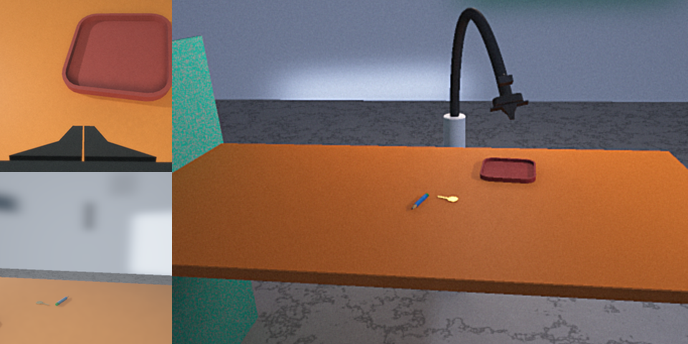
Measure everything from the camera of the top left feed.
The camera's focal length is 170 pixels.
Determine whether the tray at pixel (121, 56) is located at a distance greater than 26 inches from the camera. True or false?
False
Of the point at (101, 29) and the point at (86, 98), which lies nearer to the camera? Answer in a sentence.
That's the point at (86, 98).
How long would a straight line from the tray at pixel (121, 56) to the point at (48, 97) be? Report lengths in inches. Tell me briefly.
5 inches
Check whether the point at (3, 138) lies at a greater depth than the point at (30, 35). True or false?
False
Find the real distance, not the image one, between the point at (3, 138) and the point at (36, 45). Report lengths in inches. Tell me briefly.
approx 7 inches
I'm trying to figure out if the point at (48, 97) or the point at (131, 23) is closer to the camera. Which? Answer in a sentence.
The point at (48, 97) is closest.
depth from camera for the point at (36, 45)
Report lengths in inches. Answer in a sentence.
It's roughly 13 inches from the lens.
